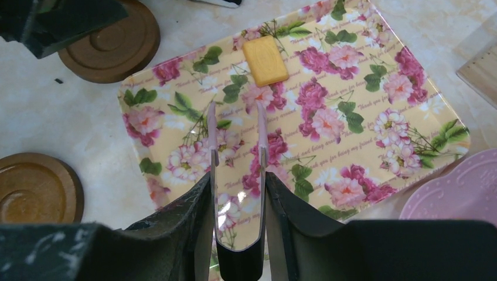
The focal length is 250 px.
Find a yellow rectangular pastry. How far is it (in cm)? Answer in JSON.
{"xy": [263, 55], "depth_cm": 26.7}
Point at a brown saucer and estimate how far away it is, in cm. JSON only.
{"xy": [114, 52], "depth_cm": 27.3}
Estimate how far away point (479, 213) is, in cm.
22.9
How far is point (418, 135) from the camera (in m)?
0.25
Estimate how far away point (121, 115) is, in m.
0.26
